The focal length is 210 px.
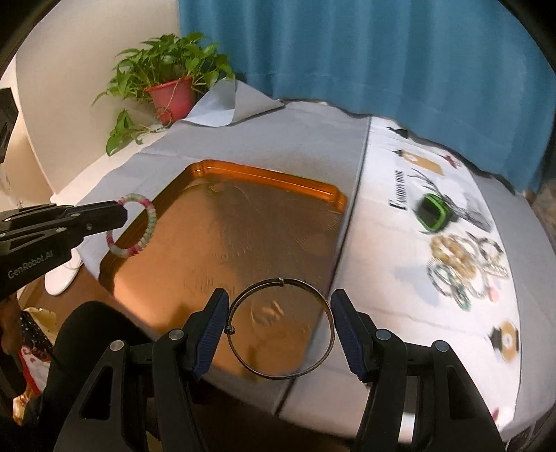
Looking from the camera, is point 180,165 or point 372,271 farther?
point 180,165

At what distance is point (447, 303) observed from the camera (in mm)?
175

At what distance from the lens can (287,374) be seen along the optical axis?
0.143 m

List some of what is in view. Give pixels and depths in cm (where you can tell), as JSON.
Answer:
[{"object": "white printed cloth", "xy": [399, 243], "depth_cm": 23.3}, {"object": "thin metal bangle", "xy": [281, 327]}, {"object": "green watch", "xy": [431, 212], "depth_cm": 23.6}]

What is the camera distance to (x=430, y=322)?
6.47 inches

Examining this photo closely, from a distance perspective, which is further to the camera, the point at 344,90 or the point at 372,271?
the point at 344,90

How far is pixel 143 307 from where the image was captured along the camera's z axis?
0.178 m

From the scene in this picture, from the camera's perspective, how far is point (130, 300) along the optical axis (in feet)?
0.597

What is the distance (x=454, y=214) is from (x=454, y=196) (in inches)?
2.65

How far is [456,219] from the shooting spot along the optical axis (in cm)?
26.4

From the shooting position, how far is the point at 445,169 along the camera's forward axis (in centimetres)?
37.8

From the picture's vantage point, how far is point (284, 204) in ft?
0.909

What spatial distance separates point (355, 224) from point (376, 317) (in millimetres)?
119

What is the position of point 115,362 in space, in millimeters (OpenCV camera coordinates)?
(-55, 43, 46)

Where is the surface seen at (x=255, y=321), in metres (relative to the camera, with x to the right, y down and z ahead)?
(-0.021, 0.076, 0.176)

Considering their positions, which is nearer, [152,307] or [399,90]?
[152,307]

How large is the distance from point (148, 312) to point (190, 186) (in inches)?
7.98

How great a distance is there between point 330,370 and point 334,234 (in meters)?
0.149
